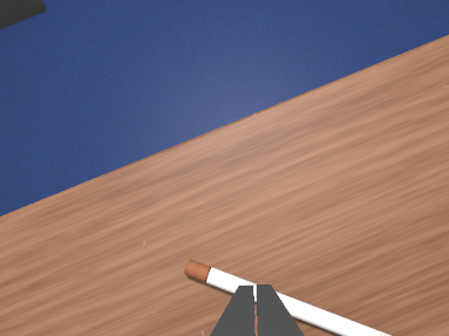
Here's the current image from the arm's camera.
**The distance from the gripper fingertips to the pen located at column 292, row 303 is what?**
0.067 meters.

